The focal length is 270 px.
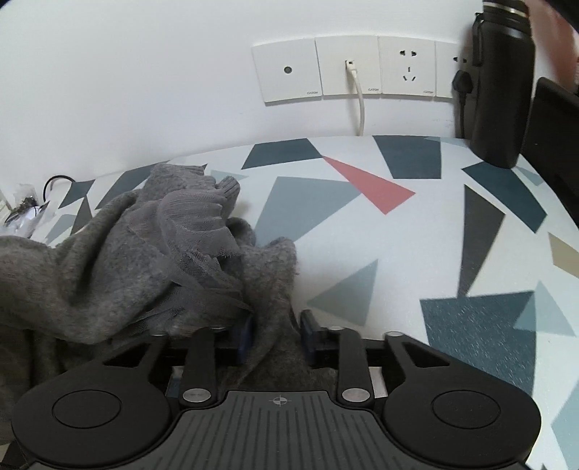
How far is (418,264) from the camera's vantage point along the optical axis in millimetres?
202

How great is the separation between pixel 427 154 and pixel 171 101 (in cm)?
38.9

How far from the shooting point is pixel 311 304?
199mm

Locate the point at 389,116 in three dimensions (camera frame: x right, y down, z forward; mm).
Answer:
(170, -202, 340)

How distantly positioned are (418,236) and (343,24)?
0.290 meters

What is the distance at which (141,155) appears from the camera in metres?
0.441

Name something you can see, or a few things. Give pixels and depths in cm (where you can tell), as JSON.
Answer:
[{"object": "wall sockets", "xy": [347, 71], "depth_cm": 30.1}, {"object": "black bottle", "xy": [503, 83]}]

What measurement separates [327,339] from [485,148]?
1.196ft

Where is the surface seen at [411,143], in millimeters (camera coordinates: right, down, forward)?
(193, -154, 328)

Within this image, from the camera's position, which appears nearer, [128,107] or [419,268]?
[419,268]

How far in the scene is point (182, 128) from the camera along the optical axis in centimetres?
39.8

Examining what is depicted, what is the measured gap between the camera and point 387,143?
1.100 feet

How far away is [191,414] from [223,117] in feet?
1.364

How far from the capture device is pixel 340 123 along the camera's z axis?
365mm

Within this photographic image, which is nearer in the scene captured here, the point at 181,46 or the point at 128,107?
the point at 181,46

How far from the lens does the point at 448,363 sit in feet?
0.210

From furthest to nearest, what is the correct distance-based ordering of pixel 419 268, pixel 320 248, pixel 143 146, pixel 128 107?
pixel 143 146 → pixel 128 107 → pixel 320 248 → pixel 419 268

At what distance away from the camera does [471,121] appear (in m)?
0.291
